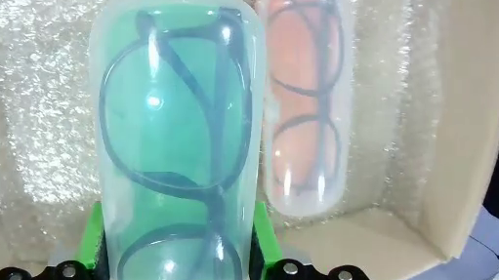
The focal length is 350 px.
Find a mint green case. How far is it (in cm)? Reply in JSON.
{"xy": [177, 154], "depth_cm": 10.9}
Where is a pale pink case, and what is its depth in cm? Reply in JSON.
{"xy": [307, 116], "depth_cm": 22.6}
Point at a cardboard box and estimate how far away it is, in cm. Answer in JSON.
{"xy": [473, 87], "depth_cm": 19.9}
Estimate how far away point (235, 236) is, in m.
0.118
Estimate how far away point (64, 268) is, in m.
0.098
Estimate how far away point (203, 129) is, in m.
0.109
